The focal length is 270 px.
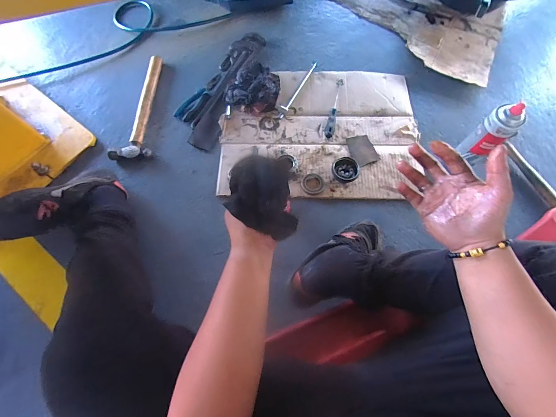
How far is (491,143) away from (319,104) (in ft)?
1.495

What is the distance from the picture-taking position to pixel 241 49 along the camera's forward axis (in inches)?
36.15

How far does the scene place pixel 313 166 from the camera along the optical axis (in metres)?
0.784

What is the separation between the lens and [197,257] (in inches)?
27.36

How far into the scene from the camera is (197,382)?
32.8cm

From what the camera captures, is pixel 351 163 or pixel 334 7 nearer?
pixel 351 163

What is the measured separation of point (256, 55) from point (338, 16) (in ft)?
1.200

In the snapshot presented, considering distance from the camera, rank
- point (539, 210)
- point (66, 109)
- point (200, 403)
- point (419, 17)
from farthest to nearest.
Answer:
1. point (419, 17)
2. point (66, 109)
3. point (539, 210)
4. point (200, 403)

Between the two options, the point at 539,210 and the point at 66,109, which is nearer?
the point at 539,210

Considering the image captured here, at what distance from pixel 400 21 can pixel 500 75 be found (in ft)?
1.251

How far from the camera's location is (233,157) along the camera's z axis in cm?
79.6

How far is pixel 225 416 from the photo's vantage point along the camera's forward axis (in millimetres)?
318

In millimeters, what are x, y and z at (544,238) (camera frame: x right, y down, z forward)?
(581, 65, 600)

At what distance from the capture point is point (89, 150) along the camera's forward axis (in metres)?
0.829

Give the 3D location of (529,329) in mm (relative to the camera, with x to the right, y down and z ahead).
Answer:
(294, 141, 321)

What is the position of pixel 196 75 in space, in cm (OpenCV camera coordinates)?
(-27.6, -45.2, 93.4)

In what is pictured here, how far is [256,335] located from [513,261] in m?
0.342

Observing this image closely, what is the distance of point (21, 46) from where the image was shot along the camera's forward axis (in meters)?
0.981

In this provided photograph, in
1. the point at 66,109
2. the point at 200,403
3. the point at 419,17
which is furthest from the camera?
the point at 419,17

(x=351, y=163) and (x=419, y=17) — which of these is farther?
(x=419, y=17)

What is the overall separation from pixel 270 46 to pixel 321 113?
340mm

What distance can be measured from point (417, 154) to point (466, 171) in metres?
0.067

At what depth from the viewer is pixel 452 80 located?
85.9cm
